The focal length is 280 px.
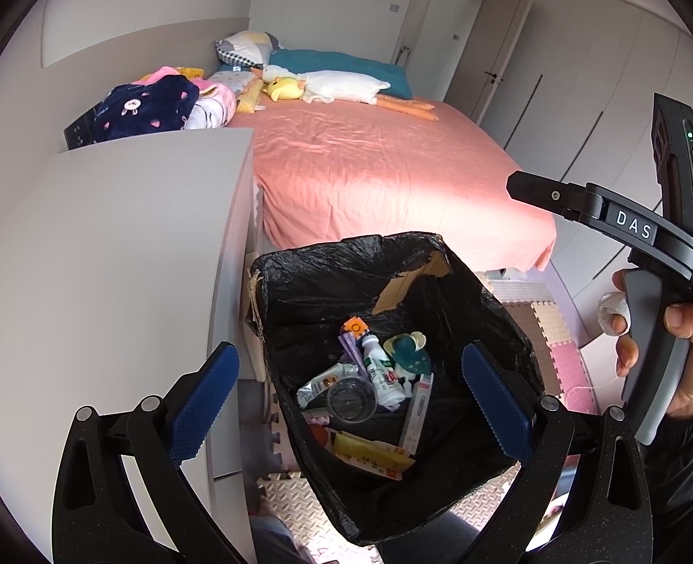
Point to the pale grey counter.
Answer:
[105,258]

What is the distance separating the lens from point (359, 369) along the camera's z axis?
0.466m

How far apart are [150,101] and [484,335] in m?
0.824

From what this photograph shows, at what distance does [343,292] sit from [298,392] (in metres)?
0.184

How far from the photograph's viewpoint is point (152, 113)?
0.410 metres

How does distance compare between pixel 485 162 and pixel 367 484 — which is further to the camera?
pixel 485 162

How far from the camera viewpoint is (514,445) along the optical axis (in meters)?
0.061

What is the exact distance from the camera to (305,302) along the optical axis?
1.432ft

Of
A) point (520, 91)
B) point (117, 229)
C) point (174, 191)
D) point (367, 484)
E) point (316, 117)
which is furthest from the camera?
point (520, 91)

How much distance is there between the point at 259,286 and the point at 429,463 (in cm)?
38.7

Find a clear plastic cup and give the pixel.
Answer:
(352, 399)

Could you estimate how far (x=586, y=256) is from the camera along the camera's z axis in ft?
4.596

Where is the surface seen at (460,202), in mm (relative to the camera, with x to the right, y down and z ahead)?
(448, -310, 988)

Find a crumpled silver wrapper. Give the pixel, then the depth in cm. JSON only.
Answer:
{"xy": [322, 383], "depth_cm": 44.4}

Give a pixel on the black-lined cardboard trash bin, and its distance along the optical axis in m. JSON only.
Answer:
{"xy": [329, 276], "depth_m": 0.412}

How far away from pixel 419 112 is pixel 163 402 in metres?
1.789

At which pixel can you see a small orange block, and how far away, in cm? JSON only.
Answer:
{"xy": [356, 327], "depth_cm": 51.0}

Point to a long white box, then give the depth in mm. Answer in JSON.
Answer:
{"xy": [418, 412], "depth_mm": 443}

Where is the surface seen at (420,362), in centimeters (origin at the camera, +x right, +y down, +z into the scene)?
(14.0, 15.4, 49.7)

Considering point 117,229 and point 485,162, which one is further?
point 485,162

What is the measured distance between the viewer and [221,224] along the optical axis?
265mm

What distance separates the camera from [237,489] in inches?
8.53

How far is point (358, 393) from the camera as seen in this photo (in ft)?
1.533
